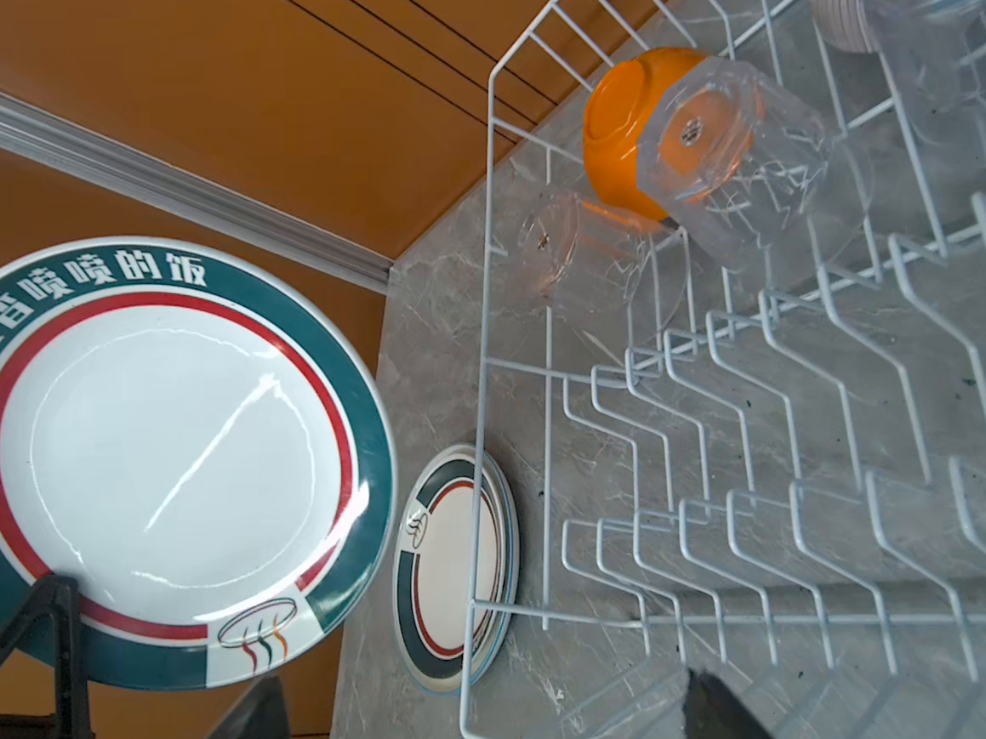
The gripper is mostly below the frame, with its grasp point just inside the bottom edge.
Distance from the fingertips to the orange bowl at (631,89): 14.6 in.
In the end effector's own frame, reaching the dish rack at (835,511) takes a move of 7.0 in to the right, 3.8 in down and 6.4 in forward.
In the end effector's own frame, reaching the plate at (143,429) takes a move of 5.9 in to the left, 1.9 in down and 6.3 in forward.
